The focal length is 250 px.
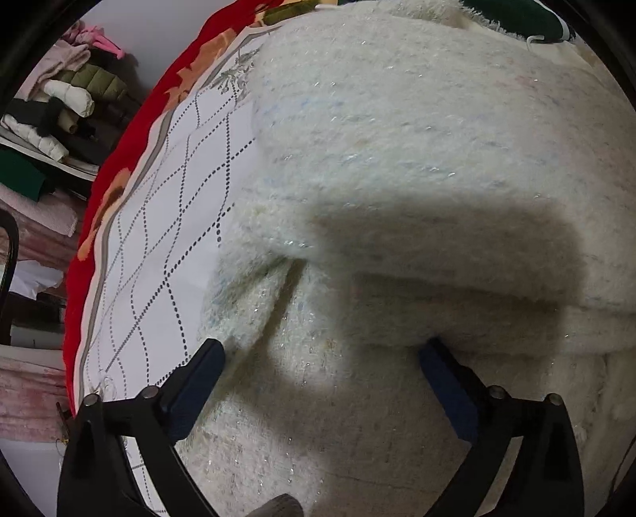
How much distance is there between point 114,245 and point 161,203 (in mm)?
113

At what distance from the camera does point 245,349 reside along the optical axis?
121mm

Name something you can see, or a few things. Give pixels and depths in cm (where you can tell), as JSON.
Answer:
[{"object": "fuzzy cream-white knit garment", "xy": [398, 151]}, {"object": "white patterned bedspread", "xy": [159, 222], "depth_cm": 19.2}]

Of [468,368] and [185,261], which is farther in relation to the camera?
[185,261]

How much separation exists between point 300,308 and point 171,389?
73 millimetres

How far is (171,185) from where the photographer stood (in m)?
0.201

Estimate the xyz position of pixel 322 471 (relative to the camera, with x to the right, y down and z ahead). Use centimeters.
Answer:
(0.2, 10.5, 9.4)

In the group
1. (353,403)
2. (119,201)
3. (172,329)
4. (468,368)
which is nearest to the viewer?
(468,368)

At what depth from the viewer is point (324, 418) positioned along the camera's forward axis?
4.04 inches

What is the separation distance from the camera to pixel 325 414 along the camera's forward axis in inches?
4.06

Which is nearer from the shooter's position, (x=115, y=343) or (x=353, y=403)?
(x=353, y=403)

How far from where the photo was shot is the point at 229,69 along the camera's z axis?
0.244m

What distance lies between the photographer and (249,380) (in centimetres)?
12.1

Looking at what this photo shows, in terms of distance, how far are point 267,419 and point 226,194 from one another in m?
0.152

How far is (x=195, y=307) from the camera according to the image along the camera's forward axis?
14.8cm

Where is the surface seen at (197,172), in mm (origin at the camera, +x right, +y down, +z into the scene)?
(-109, -87, 187)

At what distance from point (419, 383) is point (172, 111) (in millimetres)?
419

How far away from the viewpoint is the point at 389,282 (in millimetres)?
105
